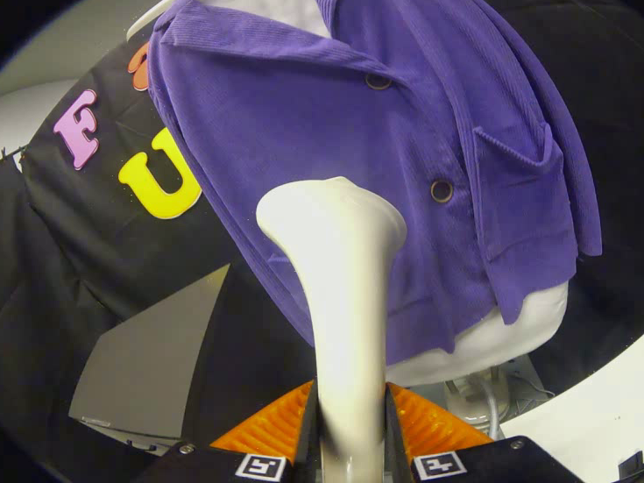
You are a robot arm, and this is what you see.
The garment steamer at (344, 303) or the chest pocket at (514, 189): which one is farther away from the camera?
Looks like the chest pocket.
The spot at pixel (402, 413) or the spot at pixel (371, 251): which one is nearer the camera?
That's the spot at pixel (402, 413).
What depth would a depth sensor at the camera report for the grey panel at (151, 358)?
Close to 32.2 centimeters.
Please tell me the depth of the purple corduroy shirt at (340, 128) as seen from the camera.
Depth: 23.3 centimeters.
